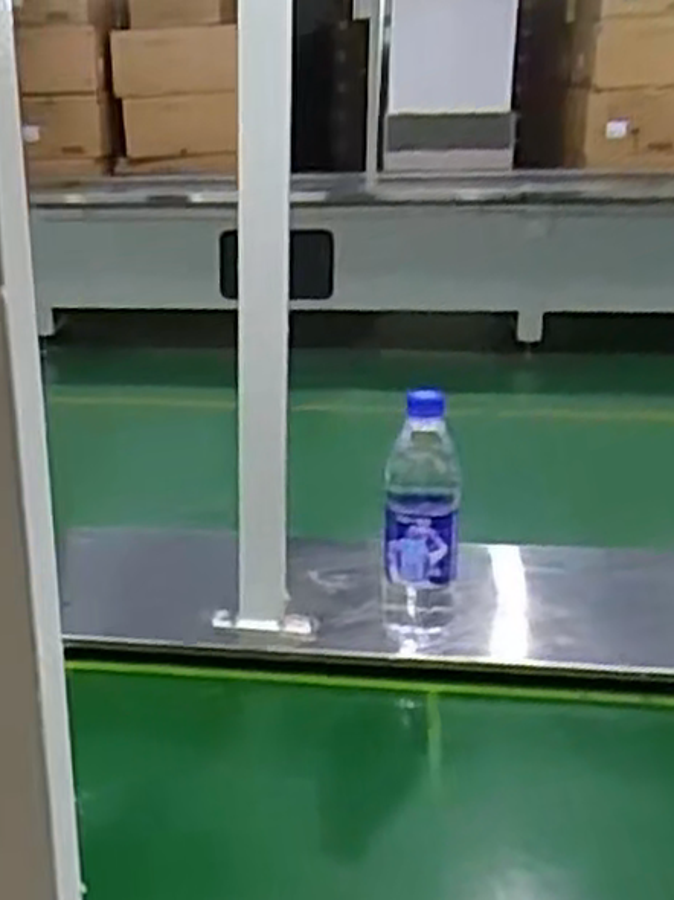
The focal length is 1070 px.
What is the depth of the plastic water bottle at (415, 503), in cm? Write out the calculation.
Endpoints: (422, 388), (414, 649)
True size ≈ 22.4 cm
Size in pixels = √((422 − 414)² + (649 − 388)²) = 261 px
Distance = focal length × true size / size in pixels = 1070 × 22.4 / 261 = 91.8 cm
